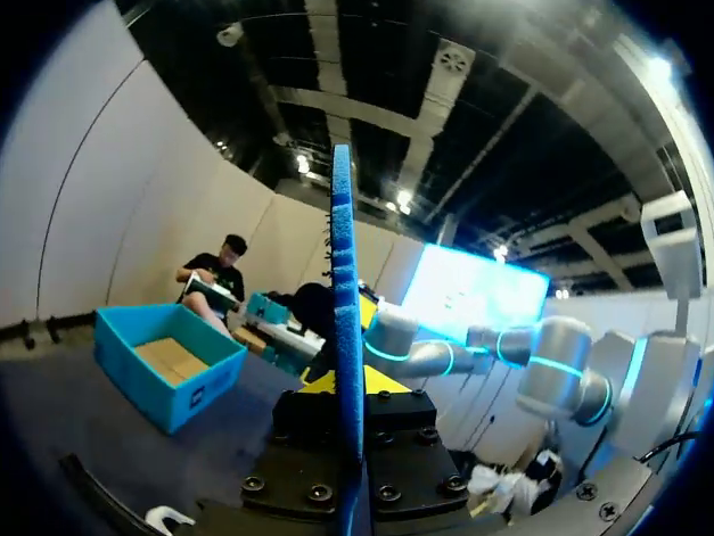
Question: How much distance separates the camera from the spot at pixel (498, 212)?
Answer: 15.6 feet

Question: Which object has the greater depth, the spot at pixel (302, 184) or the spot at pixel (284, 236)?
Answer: The spot at pixel (302, 184)

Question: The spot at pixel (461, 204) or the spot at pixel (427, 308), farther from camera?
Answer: The spot at pixel (461, 204)

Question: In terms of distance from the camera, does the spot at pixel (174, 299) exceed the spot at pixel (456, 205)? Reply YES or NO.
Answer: NO

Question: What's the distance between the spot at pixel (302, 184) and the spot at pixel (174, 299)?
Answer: 15.4 feet

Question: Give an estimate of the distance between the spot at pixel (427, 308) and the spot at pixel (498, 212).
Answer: 14.3 feet

